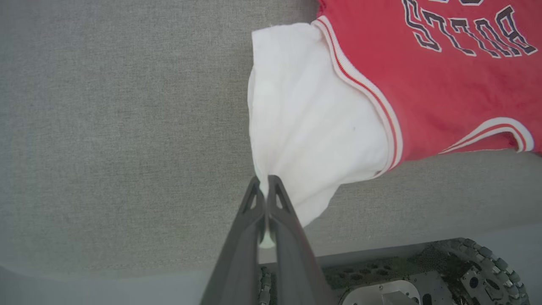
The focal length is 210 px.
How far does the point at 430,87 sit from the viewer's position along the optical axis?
0.172 meters

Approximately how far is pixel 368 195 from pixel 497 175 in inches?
5.98

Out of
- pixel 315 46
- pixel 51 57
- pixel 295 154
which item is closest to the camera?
pixel 295 154

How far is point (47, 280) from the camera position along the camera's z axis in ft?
0.619

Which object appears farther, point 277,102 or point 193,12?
point 193,12

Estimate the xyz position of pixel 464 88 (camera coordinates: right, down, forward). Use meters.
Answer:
(0.173, -0.066, 0.178)

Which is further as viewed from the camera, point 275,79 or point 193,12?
point 193,12

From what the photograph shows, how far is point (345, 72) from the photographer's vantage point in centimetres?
15.1

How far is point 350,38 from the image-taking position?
166 mm

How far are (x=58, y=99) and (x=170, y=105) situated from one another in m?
0.103

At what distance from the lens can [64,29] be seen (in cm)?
18.0

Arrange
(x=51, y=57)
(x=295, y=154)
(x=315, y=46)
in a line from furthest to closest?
(x=51, y=57), (x=315, y=46), (x=295, y=154)

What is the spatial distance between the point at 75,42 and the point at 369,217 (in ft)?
1.076

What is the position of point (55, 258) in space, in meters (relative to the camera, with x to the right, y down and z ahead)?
(-0.205, 0.093, 0.185)

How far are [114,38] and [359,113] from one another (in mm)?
221

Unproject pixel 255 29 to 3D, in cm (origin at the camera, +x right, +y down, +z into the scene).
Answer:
(-1.5, -12.2, 19.0)

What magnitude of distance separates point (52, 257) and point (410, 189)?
1.176 ft

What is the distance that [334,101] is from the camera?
143 mm

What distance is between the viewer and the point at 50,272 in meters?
0.187

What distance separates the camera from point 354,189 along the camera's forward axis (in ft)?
0.672

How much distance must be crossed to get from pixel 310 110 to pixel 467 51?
7.08 inches

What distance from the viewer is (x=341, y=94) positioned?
146 mm
